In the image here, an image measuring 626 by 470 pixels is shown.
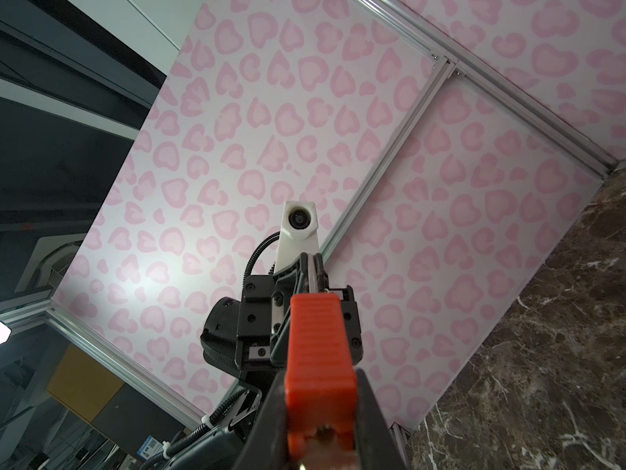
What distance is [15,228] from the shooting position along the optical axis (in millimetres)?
1902

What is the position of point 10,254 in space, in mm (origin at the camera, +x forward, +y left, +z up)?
(2004, 2258, -136)

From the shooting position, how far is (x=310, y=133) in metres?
0.633

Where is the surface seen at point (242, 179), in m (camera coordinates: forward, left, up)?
(0.661, 0.175, 0.128)

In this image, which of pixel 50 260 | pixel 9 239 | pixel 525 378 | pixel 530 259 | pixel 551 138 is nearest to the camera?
pixel 525 378

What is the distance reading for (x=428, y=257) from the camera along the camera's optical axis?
2.080 feet

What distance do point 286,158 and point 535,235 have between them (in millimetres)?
610

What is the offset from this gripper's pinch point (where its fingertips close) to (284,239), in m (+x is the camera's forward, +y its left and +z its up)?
(0.167, 0.029, 0.047)

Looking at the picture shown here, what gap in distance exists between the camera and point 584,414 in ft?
1.112

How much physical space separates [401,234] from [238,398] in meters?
0.474

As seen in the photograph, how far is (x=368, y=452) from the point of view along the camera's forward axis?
0.060m

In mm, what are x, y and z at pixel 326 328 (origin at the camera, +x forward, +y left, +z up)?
(94, -5, -31)

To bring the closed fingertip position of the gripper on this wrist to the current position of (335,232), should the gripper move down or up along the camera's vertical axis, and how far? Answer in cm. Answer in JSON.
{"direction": "up", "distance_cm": 5.6}

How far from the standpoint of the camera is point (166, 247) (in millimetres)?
695

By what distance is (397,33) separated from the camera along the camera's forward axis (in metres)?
0.587

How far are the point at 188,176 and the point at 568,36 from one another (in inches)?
30.72

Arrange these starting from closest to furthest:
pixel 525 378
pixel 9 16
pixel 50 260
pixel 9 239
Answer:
pixel 525 378 < pixel 9 16 < pixel 9 239 < pixel 50 260

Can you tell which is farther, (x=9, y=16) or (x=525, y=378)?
(x=9, y=16)

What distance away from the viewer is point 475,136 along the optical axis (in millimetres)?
595

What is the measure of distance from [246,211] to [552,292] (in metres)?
0.662

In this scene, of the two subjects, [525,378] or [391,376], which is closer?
[525,378]

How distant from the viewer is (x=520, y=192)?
1.954ft

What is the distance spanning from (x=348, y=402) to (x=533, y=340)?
56.3 centimetres

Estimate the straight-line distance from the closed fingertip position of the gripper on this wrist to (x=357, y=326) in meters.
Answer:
0.135

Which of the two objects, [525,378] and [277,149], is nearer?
[525,378]

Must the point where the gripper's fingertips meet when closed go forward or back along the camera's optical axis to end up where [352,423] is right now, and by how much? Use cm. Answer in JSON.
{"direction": "back", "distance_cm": 2.1}

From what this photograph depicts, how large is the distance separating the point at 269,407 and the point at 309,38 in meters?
0.716
